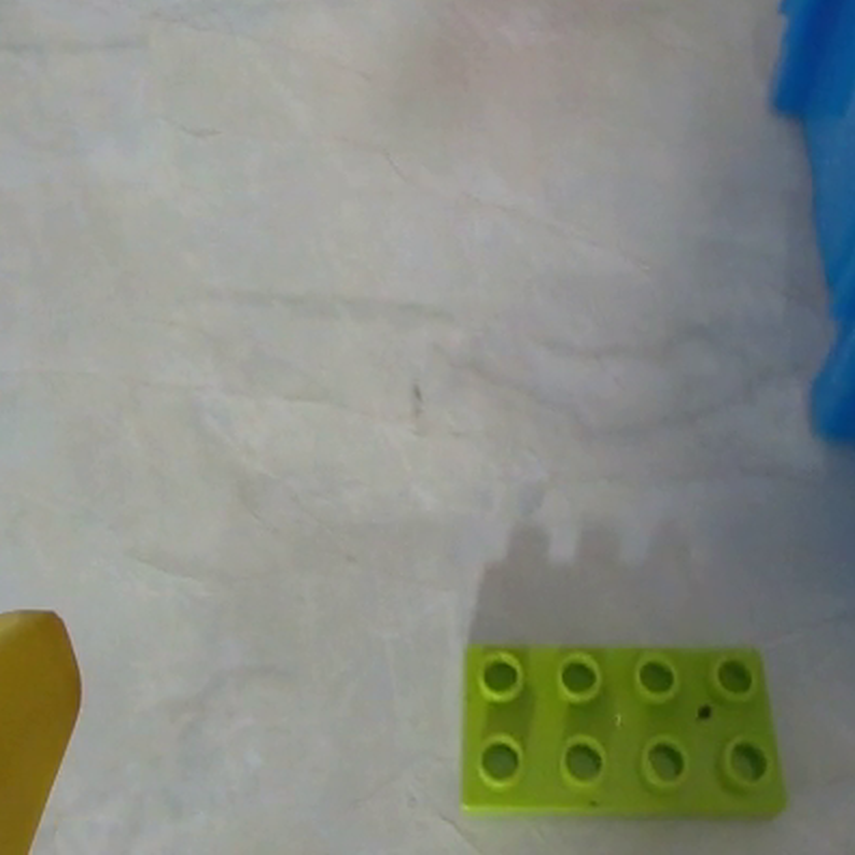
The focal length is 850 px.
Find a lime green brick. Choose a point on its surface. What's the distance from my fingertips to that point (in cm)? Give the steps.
Where the fingertips would meet: pixel (496, 661), depth ≈ 9.3 cm
Lime green brick: pixel (621, 763), depth ≈ 16.4 cm
Ahead = object depth − fingertip depth = 16.4 − 9.3 = 7.1 cm
Right of the fingertips ≈ 2.5 cm
Down from the fingertips ≈ 4.7 cm
Straight-line distance = √(ahead² + right² + down²) = √(7.1² + 2.5² + 4.7²) = 8.9 cm
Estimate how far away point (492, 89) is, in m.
0.312
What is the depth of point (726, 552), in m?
0.203
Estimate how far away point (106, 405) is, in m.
0.224
